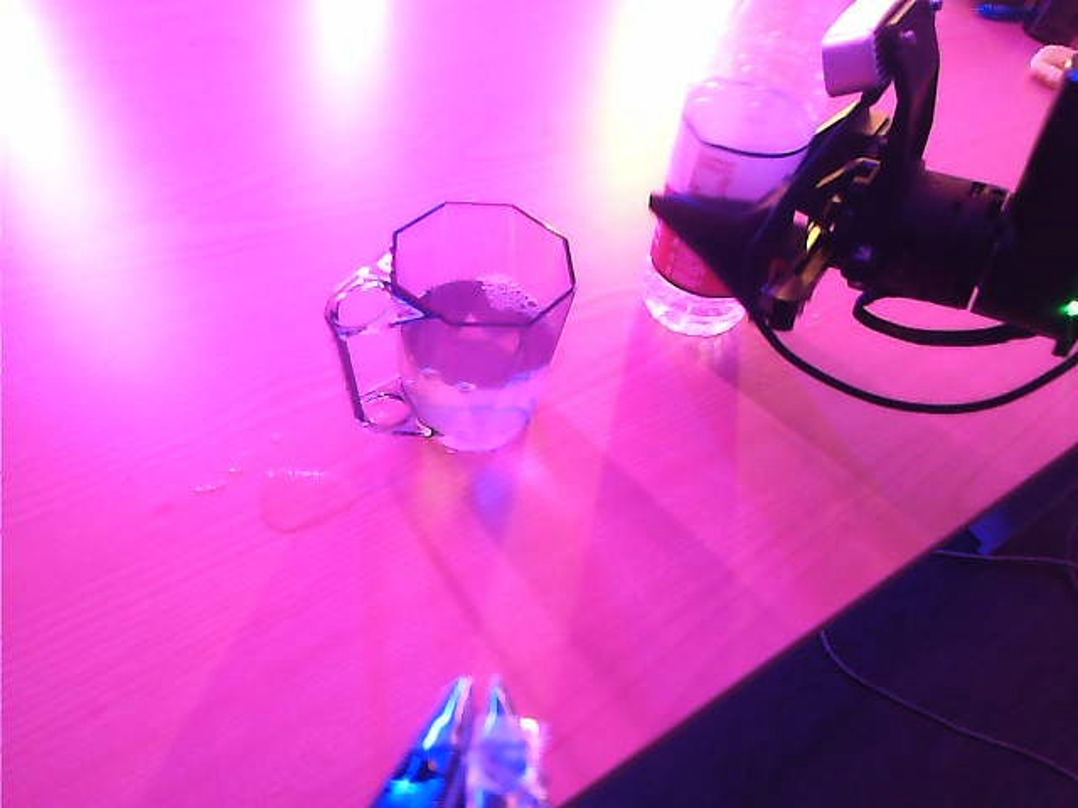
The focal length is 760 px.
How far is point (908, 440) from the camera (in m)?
0.435
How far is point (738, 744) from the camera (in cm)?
109.7
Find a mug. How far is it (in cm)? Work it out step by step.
Pixel: (474, 285)
Opposite edges: (405, 432), (482, 202)
Apparent size = sqrt((482 - 405)**2 + (432 - 202)**2) = 243 px
True size ~ 11.7 cm
Distance from the camera = focal length * true size / apparent size = 760 * 11.7 / 243 = 36.6 cm
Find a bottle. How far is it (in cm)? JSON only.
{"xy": [750, 118], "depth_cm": 36.3}
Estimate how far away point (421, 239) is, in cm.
34.0
